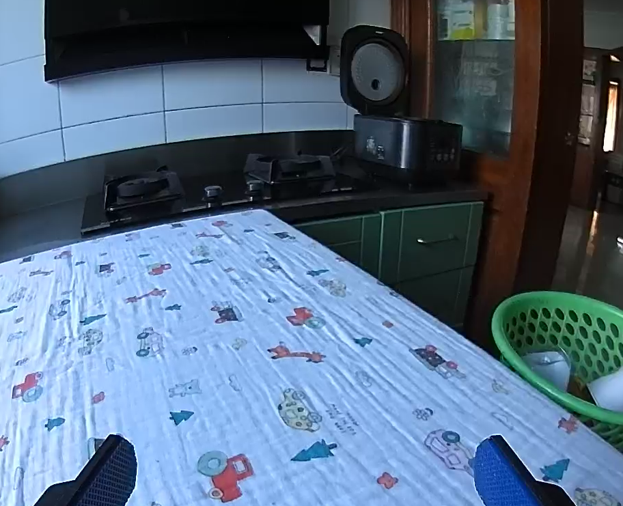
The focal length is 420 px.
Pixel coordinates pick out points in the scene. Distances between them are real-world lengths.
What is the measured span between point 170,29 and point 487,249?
1.193 metres

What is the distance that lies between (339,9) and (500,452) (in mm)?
1570

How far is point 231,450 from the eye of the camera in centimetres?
25.9

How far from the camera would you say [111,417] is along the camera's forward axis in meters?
0.283

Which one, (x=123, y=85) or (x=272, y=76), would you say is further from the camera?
(x=272, y=76)

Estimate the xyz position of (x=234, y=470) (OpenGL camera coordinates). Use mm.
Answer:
(-50, -139, -242)

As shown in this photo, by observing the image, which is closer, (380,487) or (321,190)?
(380,487)

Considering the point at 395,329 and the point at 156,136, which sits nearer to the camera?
the point at 395,329

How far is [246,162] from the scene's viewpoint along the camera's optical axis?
1256 millimetres

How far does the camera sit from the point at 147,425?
0.278 meters

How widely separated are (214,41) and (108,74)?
0.336 m

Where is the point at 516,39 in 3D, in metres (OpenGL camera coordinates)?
(0.593, 0.652, -1.027)

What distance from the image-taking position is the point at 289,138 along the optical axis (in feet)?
4.706

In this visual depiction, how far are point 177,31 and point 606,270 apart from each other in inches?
124.40

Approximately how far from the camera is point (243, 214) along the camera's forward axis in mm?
819

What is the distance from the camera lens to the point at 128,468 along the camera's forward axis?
94mm

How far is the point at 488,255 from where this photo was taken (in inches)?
50.31

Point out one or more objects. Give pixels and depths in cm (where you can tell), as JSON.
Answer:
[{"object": "gas hob", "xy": [220, 188]}, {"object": "rice cooker", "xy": [398, 133], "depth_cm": 112.1}, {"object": "cartoon-print cloth", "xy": [200, 399], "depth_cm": 30.8}]
